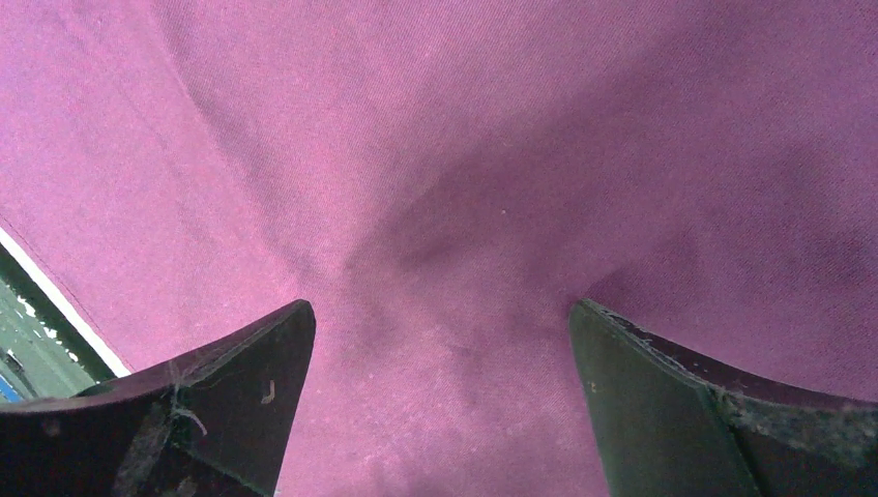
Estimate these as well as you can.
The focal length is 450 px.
1. fingertips—the cloth near (440, 166) distance? [millimetres] A rough figure will do.
47
